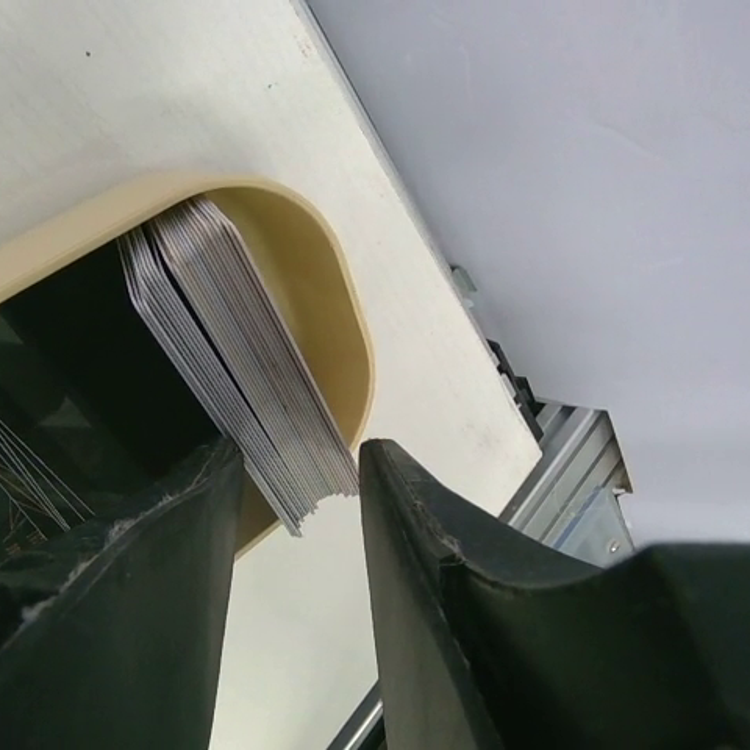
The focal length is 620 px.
To bring the black card at pixel [2, 407] to the middle of the view, should the viewport pan left or right? Answer in JSON.
Answer: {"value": "left"}
To drag the black card at pixel [2, 407] away from the centre of the photo, which way should it be pulled, right or left? Answer in JSON.
Answer: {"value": "left"}
